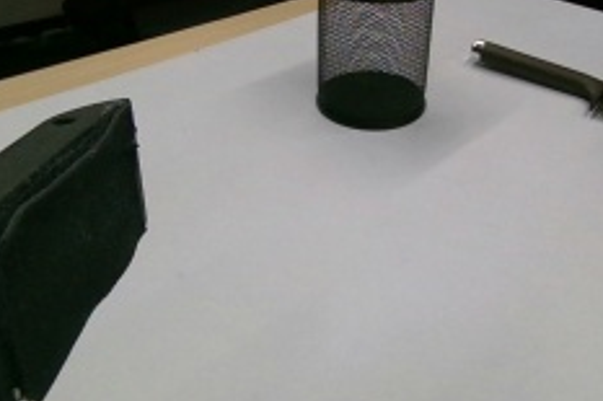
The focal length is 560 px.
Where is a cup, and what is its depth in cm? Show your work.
Position in the image: (371, 37)
Opposite edges: (319, 43), (428, 43)
Span in the image = 428 − 319 = 109 px
Actual span ≈ 7.4 cm
Depth = focal length × actual span / span in the image = 560 × 7.4 / 109 = 38.0 cm
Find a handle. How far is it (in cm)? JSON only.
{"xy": [505, 60], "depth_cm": 47.7}
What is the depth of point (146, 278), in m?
0.270
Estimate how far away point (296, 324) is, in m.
0.251
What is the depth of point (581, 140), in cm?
39.6
